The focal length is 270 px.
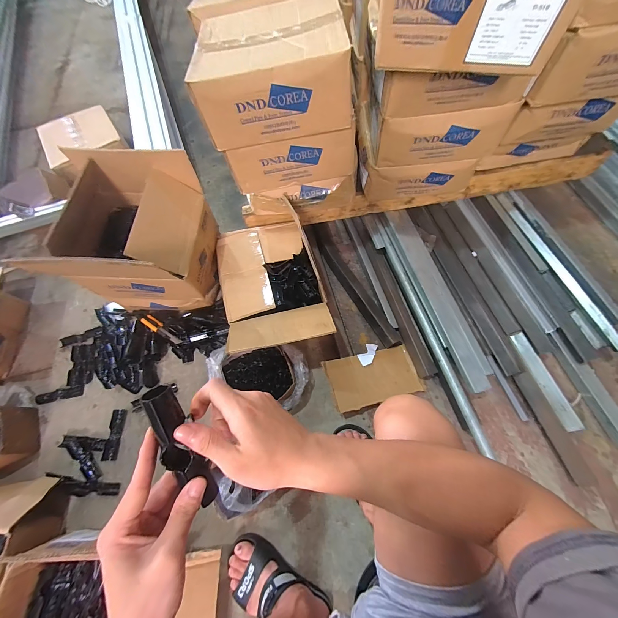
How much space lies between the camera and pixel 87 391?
0.783 metres

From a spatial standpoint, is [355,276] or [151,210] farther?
[355,276]

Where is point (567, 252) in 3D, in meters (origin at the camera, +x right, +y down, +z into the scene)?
(0.795, -0.173, 0.824)

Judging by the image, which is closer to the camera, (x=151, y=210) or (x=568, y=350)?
(x=151, y=210)

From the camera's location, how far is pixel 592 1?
0.467m

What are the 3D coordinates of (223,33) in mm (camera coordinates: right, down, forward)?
(-184, -597, 580)

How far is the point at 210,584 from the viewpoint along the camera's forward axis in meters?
0.545

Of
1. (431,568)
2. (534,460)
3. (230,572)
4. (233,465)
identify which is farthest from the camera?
(534,460)

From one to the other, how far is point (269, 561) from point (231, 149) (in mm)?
931

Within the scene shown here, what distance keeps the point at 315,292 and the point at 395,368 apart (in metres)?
0.322

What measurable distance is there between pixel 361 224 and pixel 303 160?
365 millimetres

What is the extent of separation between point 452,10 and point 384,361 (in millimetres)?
711

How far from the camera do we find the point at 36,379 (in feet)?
2.645

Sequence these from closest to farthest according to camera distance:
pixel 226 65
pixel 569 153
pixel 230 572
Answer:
pixel 226 65 < pixel 230 572 < pixel 569 153

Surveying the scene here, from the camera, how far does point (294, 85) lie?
0.503 m

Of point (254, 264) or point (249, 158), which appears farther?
point (254, 264)

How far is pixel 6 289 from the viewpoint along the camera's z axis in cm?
92.0

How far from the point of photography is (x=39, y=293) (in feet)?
2.981

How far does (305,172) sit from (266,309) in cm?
37.4

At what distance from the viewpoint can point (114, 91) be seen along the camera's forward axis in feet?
4.411

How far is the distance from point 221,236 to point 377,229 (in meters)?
0.527

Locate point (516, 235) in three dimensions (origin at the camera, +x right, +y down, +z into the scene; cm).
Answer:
(67.8, -24.2, 87.6)

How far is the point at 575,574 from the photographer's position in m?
0.191
